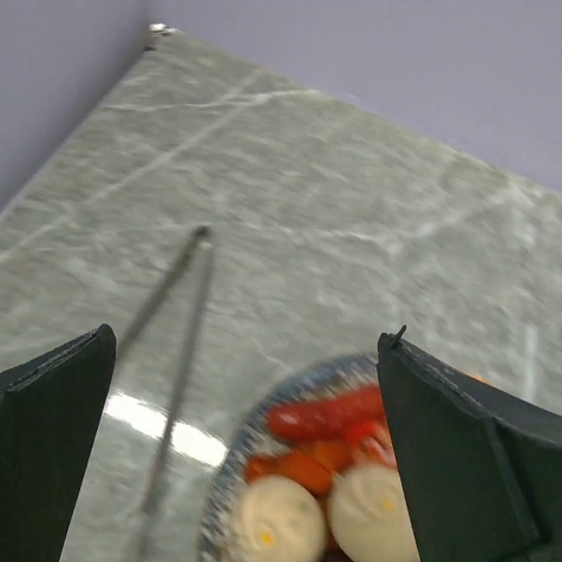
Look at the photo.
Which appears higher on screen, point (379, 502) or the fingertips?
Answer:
The fingertips
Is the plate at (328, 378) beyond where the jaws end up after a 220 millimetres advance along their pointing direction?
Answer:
No
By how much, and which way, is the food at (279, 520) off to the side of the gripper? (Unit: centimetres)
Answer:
1.6 right
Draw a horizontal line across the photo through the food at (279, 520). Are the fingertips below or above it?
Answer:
Above
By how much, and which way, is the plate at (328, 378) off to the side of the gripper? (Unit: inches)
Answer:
2.2 right
